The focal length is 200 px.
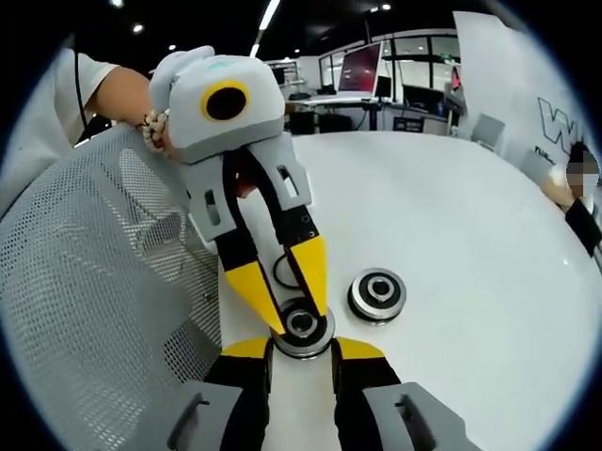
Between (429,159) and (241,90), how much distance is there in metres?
0.462

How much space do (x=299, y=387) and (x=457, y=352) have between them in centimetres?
12.2

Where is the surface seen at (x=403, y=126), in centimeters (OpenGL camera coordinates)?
(108.3, 122.5, -168.3)

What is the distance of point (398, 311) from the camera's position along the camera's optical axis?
0.122 metres

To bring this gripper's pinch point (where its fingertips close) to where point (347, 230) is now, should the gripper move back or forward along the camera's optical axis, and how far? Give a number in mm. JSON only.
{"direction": "forward", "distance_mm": 84}

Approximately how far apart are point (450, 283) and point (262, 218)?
8.59 inches

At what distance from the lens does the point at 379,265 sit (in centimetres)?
17.2

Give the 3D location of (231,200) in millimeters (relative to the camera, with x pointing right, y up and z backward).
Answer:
(-49, 28, -130)

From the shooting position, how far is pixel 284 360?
0.118 m

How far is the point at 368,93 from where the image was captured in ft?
1.742

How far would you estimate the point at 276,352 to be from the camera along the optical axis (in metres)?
0.122

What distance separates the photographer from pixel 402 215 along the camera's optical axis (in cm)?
22.4

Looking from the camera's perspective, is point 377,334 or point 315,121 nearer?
point 377,334

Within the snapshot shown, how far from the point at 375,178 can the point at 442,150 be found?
386 millimetres

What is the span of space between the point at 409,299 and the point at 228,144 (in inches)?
7.11

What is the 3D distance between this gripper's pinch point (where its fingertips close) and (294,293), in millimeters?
39

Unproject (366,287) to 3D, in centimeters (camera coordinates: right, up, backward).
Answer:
(4.6, -3.4, -13.7)

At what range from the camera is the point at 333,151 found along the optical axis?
16.04 inches

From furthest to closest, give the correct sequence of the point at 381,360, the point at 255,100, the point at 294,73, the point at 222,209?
the point at 294,73 > the point at 222,209 > the point at 255,100 > the point at 381,360

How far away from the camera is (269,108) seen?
0.104 meters

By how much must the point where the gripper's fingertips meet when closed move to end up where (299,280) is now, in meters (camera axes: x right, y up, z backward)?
(-0.006, 0.034, -0.010)

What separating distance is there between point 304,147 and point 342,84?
58.2 centimetres

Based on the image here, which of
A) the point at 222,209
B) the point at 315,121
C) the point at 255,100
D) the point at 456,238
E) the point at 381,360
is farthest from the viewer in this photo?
the point at 315,121

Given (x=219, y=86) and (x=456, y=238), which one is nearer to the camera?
(x=219, y=86)

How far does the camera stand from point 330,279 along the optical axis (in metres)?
0.166

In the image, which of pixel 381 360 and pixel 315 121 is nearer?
pixel 381 360

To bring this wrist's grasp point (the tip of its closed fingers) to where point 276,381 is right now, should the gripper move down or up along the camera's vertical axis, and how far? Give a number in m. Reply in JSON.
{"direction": "down", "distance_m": 0.031}
